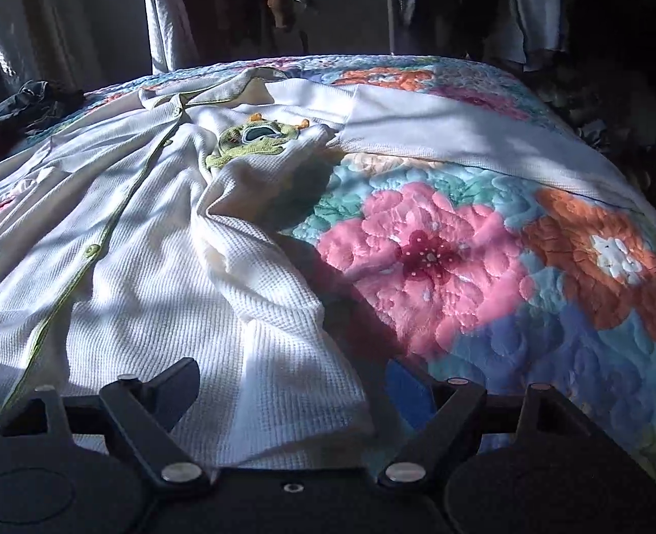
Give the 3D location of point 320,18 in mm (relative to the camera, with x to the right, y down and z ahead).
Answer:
(-7, -798, 1028)

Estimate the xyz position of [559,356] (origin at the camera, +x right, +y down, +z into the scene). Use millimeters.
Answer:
(143, 53, 196)

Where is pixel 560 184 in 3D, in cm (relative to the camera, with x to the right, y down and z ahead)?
(22.9, -8.1, 31.4)

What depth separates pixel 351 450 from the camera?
0.172 m

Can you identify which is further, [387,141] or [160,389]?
[387,141]

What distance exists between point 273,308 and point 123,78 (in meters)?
1.604

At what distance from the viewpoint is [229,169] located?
0.300 m

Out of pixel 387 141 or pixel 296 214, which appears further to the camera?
pixel 387 141

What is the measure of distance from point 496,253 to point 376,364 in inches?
5.00

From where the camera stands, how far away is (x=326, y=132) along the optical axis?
0.398 metres

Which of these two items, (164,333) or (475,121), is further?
(475,121)

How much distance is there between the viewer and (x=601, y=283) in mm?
231

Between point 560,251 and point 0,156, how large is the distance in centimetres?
98.3

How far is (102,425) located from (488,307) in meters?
0.223

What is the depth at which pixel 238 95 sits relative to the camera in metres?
0.514

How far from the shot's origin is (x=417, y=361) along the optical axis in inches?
8.32

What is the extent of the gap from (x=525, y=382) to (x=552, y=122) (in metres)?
0.465

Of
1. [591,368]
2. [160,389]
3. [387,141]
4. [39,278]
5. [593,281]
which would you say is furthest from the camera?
[387,141]

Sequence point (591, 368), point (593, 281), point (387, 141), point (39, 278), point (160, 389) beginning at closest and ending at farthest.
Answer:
1. point (160, 389)
2. point (591, 368)
3. point (593, 281)
4. point (39, 278)
5. point (387, 141)

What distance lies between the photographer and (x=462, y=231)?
282 millimetres

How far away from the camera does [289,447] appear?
0.162 meters

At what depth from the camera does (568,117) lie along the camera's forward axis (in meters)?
1.114
